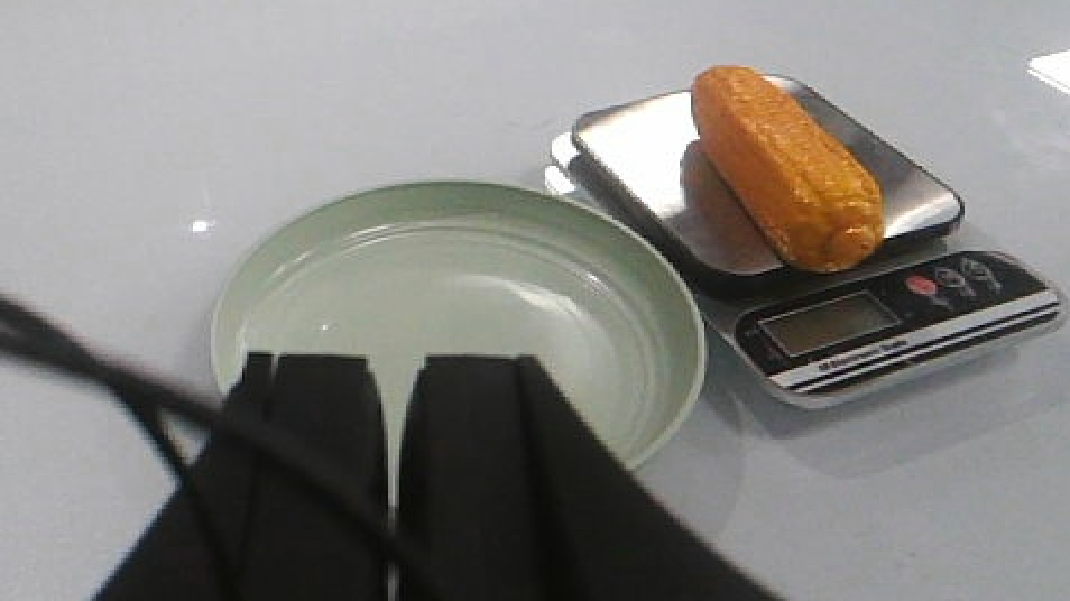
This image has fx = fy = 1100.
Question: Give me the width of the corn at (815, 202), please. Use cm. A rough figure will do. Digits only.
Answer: 5

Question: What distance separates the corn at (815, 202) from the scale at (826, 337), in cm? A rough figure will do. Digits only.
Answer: 5

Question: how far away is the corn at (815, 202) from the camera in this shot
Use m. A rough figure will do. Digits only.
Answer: 0.44

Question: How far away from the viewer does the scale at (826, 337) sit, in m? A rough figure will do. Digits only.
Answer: 0.44

